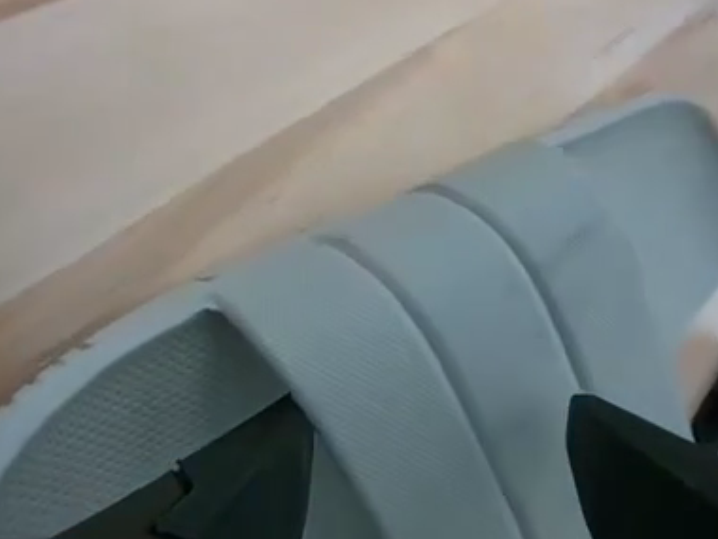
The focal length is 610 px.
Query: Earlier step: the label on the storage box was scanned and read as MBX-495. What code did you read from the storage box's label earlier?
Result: MBX-495
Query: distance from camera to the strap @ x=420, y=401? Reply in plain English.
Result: In camera coordinates, the strap @ x=420, y=401 has a depth of 4.2 in.
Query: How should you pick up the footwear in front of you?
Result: Close the gripper gently on the band across its top and lift slowly, so that it doesn't slip or twist.
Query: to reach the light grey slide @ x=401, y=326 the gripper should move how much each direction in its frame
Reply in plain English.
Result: Relative to the jaws and in their own frame, the light grey slide @ x=401, y=326 is 0.3 in to the left, 0.7 in up and 0.1 in forward.
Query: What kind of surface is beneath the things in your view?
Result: It is a pale, light brown surface that looks like wood.
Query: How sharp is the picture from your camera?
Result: Somewhat soft and slightly blurry
